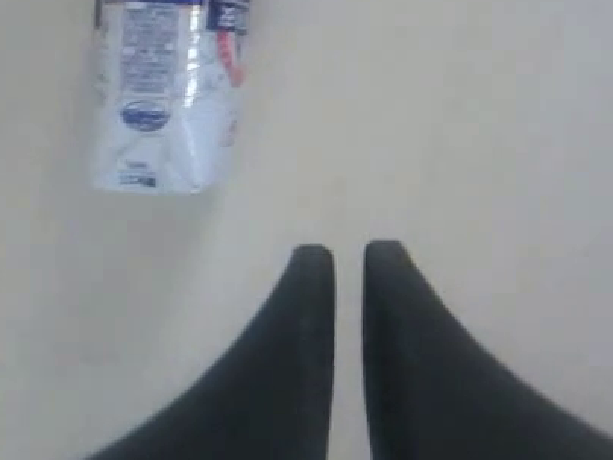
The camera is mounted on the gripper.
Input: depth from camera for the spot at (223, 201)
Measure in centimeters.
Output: 31.1 centimeters
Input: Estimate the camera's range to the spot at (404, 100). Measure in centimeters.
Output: 29.6 centimeters
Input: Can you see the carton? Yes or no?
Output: yes
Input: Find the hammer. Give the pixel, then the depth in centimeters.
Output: not visible
